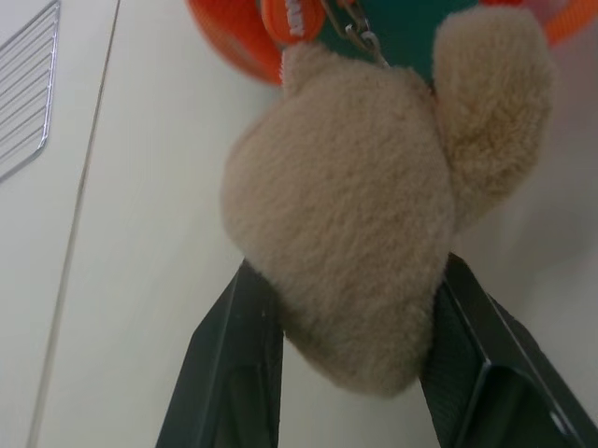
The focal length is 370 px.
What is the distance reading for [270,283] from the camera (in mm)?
72

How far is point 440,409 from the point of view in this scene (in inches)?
2.72

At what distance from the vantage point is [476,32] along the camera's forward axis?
6.9cm

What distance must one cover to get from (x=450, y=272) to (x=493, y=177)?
21mm

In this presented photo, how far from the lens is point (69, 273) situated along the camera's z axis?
0.233m

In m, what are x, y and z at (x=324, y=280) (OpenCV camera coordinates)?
(0.005, 0.010, 0.068)

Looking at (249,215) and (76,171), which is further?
(76,171)

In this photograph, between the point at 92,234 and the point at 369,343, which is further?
the point at 92,234

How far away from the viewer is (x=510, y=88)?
0.225ft

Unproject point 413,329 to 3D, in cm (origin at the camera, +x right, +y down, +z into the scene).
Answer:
(2.1, 1.9, 6.8)

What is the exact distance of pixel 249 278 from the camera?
71mm

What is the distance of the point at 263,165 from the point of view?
0.073 metres

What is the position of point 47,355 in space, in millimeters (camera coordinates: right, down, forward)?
(-150, 78, 217)

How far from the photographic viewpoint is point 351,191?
0.220ft

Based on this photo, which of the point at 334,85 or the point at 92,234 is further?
the point at 92,234

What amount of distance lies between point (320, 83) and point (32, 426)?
0.241 metres

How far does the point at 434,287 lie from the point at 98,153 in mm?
263

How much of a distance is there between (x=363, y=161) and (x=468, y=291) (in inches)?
1.20

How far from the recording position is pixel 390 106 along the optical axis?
0.239 feet
